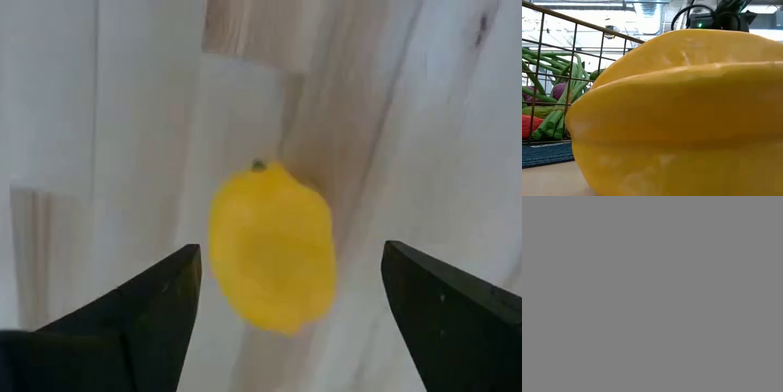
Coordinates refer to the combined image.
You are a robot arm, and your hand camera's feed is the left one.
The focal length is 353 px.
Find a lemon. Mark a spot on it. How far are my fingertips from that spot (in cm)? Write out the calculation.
Where the fingertips would meet: at (291, 257), depth ≈ 10.9 cm
Lemon: at (270, 245), depth ≈ 12.5 cm
Ahead = object depth - fingertip depth = 12.5 - 10.9 = 1.6 cm
Right of the fingertips ≈ -0.6 cm
Down from the fingertips ≈ -0.1 cm
Straight-line distance = sqrt(ahead^2 + right^2 + down^2) = sqrt(1.6^2 + (-0.6)^2 + (-0.1)^2) = 1.7 cm
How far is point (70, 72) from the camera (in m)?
0.153
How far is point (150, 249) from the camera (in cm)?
18.2
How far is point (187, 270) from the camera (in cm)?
8.9
